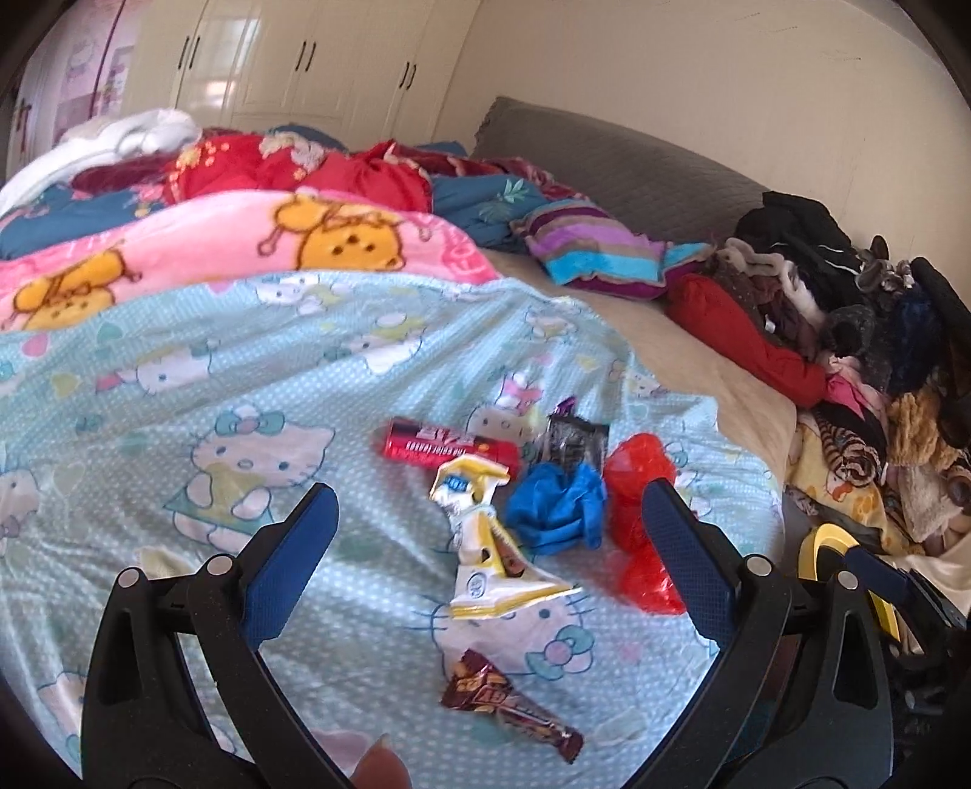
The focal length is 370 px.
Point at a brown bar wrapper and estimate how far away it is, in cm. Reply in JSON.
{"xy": [477, 689], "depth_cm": 12.9}
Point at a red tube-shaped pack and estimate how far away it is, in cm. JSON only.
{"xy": [409, 442], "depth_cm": 23.5}
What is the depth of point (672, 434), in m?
0.37
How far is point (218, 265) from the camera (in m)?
0.34
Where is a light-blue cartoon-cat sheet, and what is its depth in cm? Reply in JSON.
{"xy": [167, 425], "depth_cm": 18.7}
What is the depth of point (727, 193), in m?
1.16
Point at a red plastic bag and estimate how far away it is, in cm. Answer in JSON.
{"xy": [638, 461], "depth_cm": 27.3}
